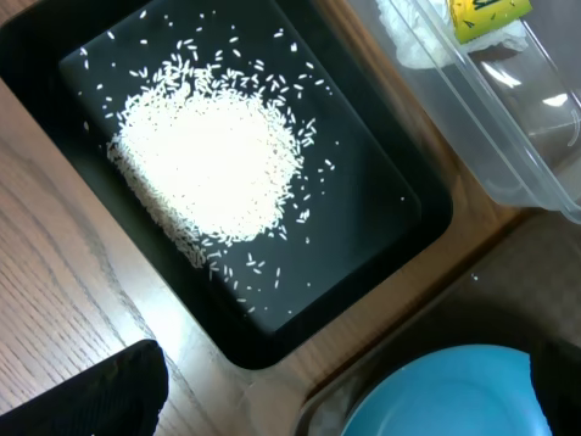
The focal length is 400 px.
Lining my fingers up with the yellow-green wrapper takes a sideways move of 9.1 centimeters right.
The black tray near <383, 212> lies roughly 21.9 centimeters from the fingertips.
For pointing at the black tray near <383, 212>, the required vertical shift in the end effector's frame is down.
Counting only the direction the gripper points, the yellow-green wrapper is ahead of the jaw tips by 23.7 centimeters.
